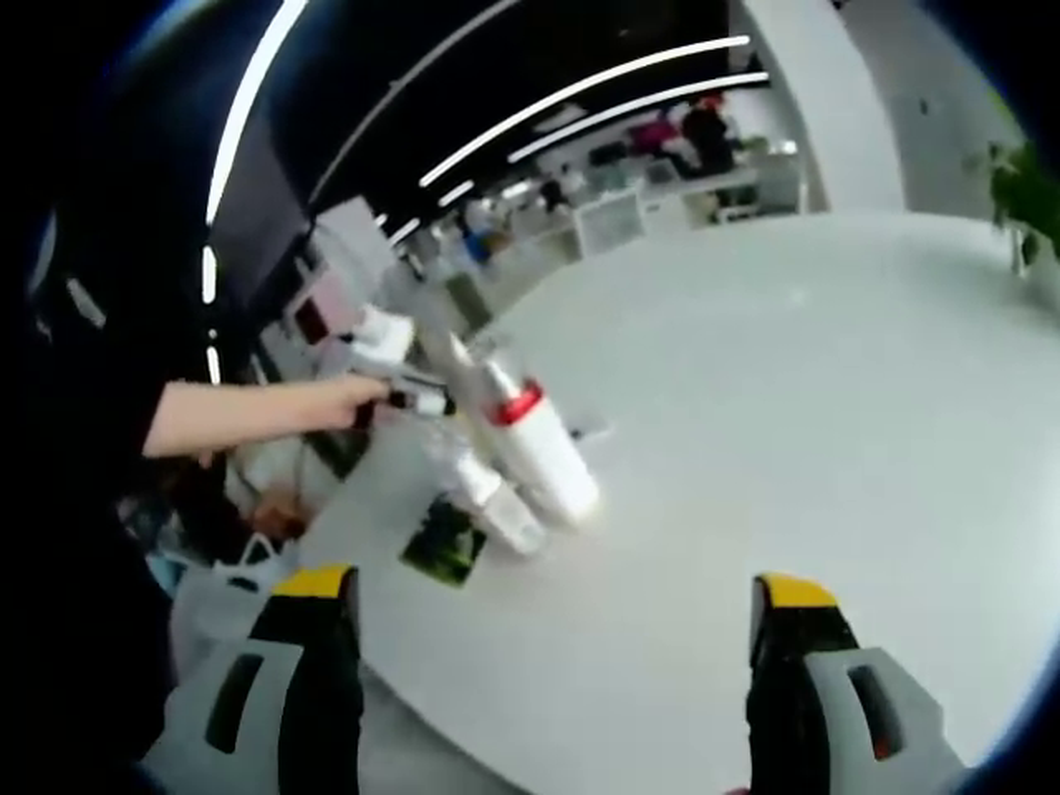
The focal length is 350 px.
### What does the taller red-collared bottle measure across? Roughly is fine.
Width-wise, the taller red-collared bottle comes in at 5 cm.

